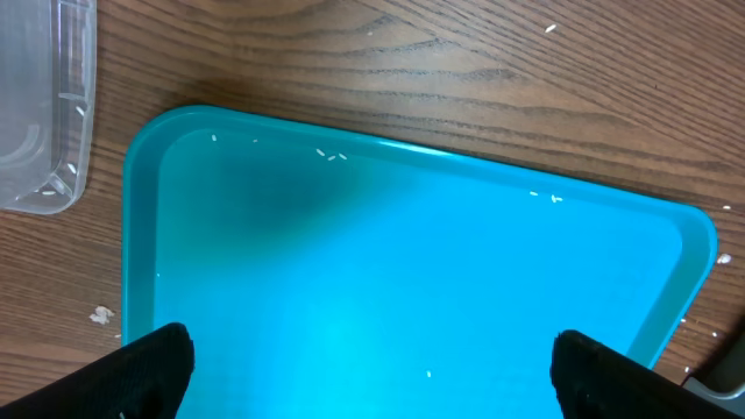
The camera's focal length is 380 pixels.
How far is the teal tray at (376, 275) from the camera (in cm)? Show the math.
Physical span ≈ 41.7 cm
Edges: (123, 261), (709, 270)
Span in pixels = sqrt((709 - 123)^2 + (270 - 261)^2) = 586 px
Distance from the camera = focal length * physical span / span in pixels = 380 * 41.7 / 586 = 27.0 cm
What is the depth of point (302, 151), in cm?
23.6
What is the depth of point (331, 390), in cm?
30.6
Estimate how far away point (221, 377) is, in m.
0.29
